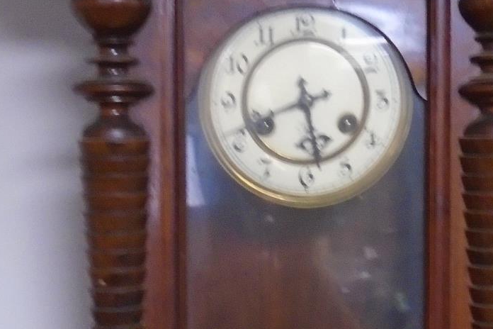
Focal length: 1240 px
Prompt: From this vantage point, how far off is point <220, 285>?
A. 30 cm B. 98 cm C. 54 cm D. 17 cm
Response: B

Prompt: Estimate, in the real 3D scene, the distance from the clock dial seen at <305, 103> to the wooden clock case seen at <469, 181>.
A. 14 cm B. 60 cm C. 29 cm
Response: A

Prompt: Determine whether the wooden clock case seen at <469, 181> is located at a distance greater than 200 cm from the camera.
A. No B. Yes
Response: A

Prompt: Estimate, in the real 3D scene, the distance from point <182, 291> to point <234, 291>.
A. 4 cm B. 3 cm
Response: A

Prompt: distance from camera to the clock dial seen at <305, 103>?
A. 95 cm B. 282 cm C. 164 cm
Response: A

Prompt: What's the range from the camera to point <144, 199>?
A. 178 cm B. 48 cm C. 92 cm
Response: C

